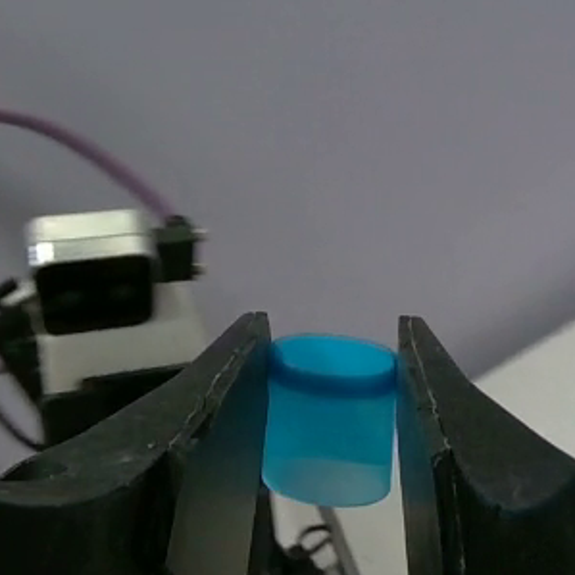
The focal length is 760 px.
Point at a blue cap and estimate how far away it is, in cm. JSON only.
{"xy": [333, 387], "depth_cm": 14.1}
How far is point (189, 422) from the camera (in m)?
0.090
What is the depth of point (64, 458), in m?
0.079
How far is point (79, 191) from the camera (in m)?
0.749
